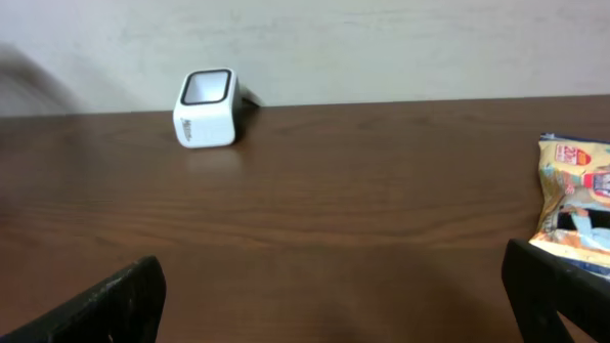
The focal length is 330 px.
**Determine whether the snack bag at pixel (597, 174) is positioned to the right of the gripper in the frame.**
Yes.

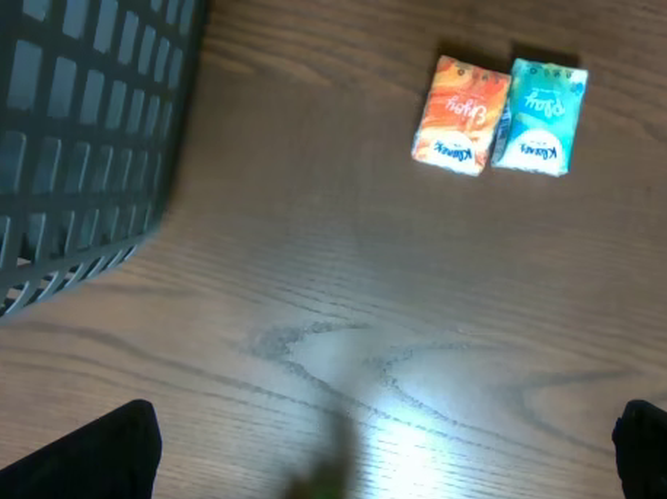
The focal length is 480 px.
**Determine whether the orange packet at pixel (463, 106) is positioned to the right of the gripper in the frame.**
Yes.

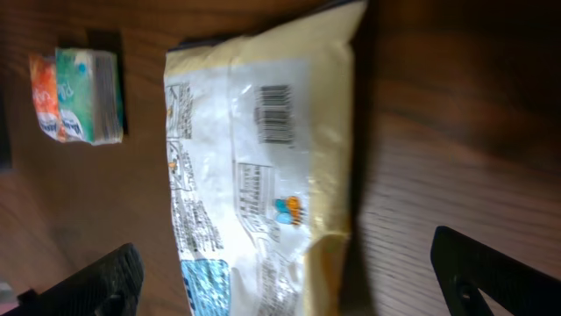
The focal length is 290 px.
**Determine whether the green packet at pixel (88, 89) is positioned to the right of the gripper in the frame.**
No.

